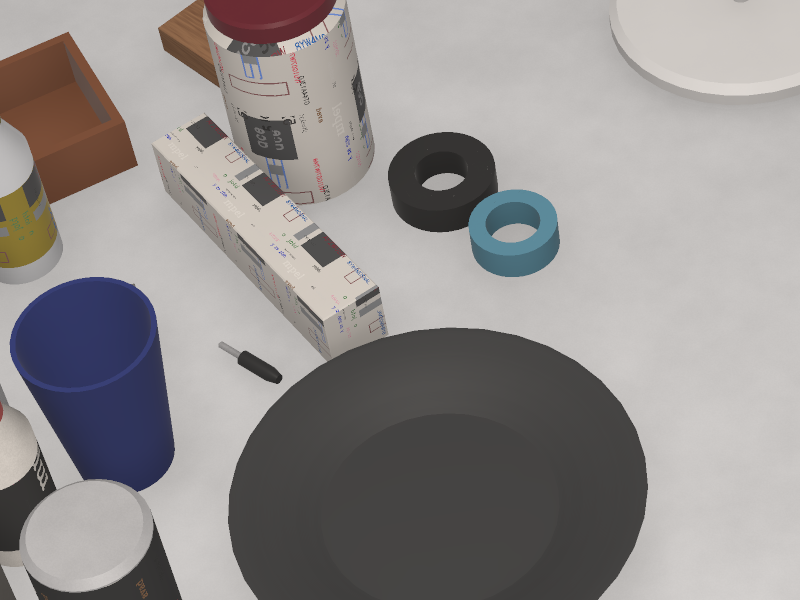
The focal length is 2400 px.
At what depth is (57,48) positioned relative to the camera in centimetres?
152.1

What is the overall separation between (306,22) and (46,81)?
0.842 feet

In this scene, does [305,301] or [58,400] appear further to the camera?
[305,301]

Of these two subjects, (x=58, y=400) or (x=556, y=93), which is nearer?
(x=58, y=400)

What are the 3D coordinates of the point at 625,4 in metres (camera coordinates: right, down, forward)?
(0.141, -0.185, 1.504)

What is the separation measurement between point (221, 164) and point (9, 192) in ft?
0.41

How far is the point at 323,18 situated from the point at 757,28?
0.29m

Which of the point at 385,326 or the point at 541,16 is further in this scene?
the point at 541,16

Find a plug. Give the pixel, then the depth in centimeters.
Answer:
[253,364], 136.5 centimeters

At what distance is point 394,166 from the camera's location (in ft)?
4.71

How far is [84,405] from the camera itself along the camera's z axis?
124.9cm

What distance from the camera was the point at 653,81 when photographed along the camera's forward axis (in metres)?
1.47

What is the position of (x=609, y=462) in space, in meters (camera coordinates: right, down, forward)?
(0.112, 0.086, 1.280)

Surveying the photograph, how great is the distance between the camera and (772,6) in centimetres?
148.6

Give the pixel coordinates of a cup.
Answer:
(92, 351)

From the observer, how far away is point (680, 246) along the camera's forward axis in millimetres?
1392

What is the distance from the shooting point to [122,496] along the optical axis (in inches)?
46.12

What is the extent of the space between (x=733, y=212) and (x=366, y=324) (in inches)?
8.98

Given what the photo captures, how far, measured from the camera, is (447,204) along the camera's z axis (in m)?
1.41
